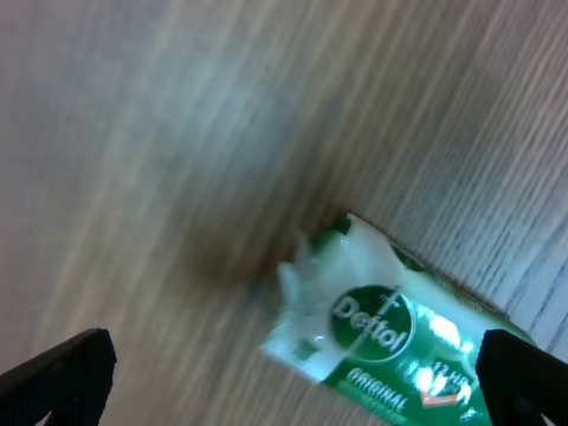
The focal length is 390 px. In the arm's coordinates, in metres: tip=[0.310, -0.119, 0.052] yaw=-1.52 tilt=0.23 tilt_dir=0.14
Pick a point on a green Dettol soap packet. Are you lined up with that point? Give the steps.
Green Dettol soap packet: at (379, 330)
Going straight down, the gripper lands at: (292, 290)
Gap right in the picture ≈ 0.029 m
Gap up in the picture ≈ -0.012 m
Picture right, in the arm's axes = (cos(yaw), sin(yaw)) = (cos(-1.52), sin(-1.52)) = (0.051, -0.999)
Picture up, in the arm's axes = (-sin(yaw), cos(yaw)) = (0.999, 0.051)
Move = gap right * picture right + gap up * picture up = 0.029 * (0.051, -0.999) + (-0.012) * (0.999, 0.051) = (-0.011, -0.030) m
Target = tip + move = (0.310, -0.119) + (-0.011, -0.030) = (0.299, -0.149) m
Distance to move = sqrt((-0.011)^2 + (-0.030)^2) = 0.032 m
Lined up (within 0.02 m)? 0.032 >= 0.02, so no
